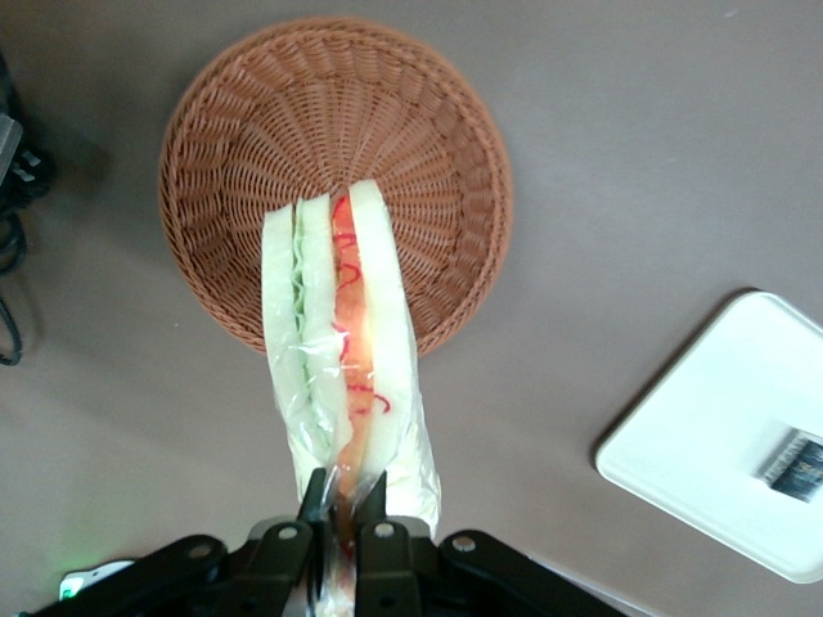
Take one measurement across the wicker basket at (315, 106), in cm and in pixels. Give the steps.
Actual span ≈ 28.9 cm
Opposite edges: (161, 182), (510, 187)
Apparent span = √((510 - 161)² + (187 - 182)²) = 349 px
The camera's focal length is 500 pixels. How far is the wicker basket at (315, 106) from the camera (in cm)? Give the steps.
Depth = focal length × actual span / apparent span = 500 × 28.9 / 349 = 41.4 cm
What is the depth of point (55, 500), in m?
0.590
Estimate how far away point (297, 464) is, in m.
0.155
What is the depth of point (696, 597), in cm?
67.1
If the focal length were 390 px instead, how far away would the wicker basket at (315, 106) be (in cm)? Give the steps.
Depth = focal length × actual span / apparent span = 390 × 28.9 / 349 = 32.3 cm
